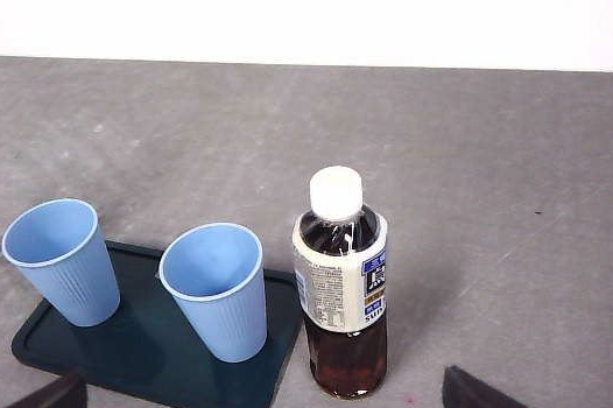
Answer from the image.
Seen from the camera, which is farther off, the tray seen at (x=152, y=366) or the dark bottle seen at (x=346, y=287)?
tray
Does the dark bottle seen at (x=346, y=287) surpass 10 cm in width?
no
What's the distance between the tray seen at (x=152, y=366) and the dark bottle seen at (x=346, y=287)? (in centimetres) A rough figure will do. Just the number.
23
